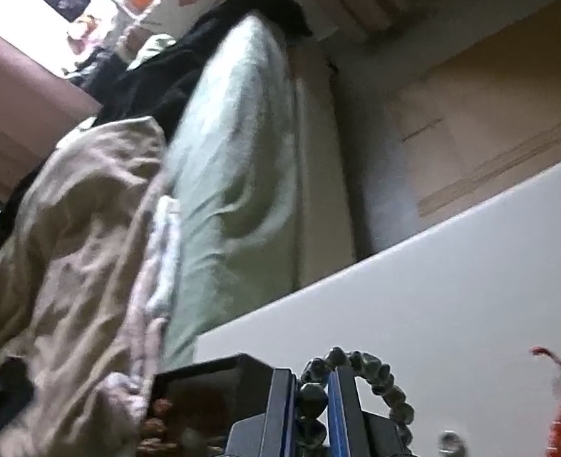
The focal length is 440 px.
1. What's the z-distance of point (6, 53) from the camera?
Roughly 57.9 in.
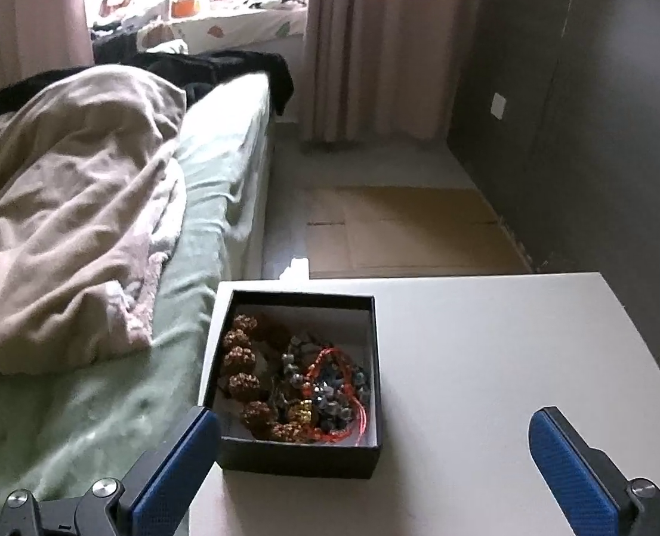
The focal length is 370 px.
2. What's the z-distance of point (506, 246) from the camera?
Roughly 43.3 in.
